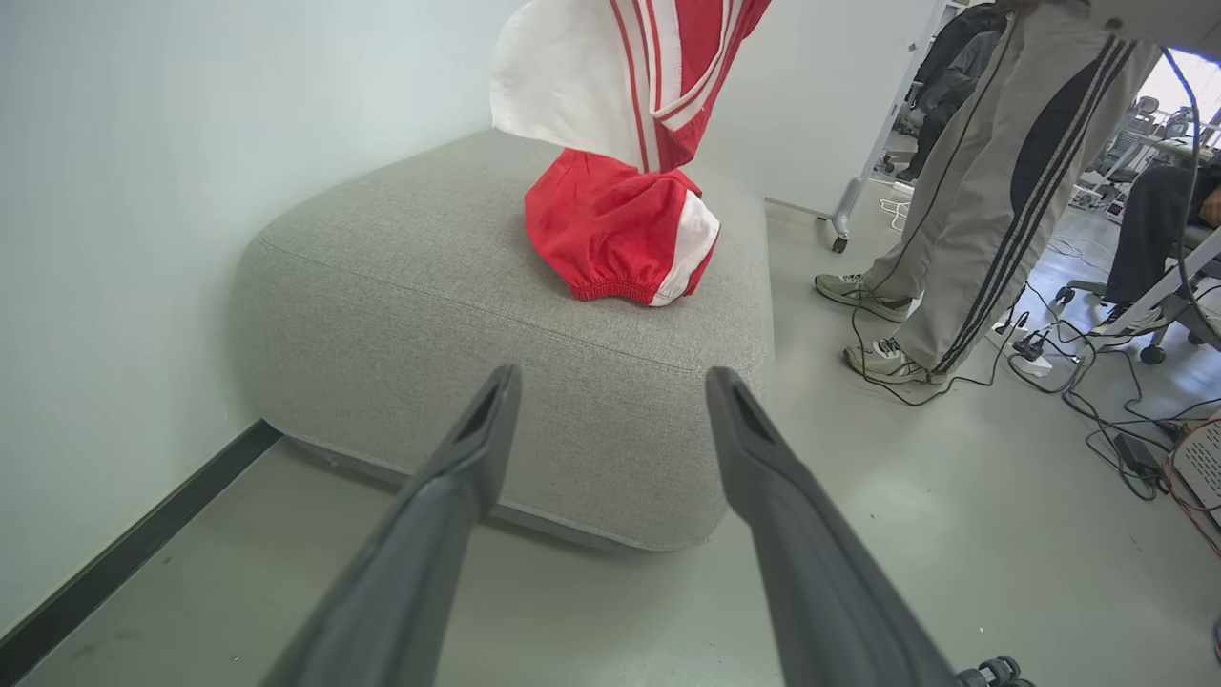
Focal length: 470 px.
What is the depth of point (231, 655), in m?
0.425
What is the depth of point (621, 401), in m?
0.407
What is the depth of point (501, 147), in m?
0.668
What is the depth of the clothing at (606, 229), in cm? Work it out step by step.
Real size ≈ 17.7 cm
Opposite edges: (525, 214), (713, 250)
Size in the image = sqrt((713 - 525)^2 + (250 - 214)^2) = 191 px
Distance = focal length * real size / size in the image = 470 * 17.7 / 191 = 43.6 cm
